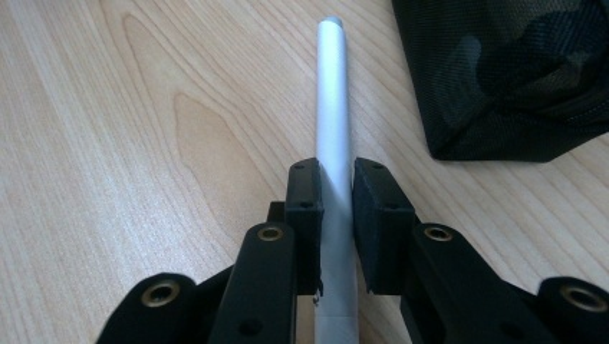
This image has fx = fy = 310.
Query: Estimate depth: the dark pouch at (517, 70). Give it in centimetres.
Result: Roughly 7.2 cm from the viewpoint.
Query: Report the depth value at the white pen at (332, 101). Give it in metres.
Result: Approximately 0.112 m.
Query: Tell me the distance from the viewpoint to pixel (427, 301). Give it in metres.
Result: It's roughly 0.068 m from the lens.
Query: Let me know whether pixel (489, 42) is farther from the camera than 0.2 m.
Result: No
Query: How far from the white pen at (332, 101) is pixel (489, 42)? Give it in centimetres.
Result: About 5.0 cm.
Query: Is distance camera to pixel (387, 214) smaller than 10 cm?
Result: Yes
